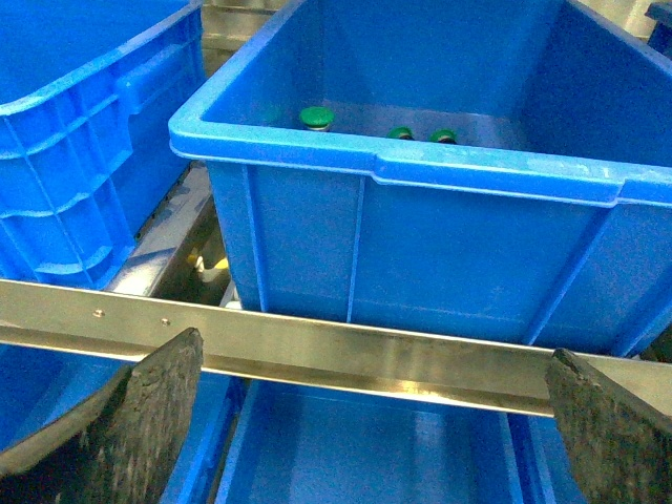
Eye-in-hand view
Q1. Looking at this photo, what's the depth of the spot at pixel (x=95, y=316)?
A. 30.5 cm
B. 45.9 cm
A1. A.

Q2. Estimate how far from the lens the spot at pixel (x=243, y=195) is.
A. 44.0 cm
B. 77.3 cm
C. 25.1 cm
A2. C.

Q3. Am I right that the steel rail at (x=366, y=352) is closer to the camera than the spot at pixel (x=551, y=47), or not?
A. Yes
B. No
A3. A.

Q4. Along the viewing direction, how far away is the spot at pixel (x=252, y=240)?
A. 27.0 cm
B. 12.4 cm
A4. A.

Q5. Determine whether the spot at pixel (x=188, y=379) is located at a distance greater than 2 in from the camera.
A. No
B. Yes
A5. B.

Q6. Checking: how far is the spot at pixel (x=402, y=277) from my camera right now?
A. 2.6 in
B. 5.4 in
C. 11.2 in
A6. C.

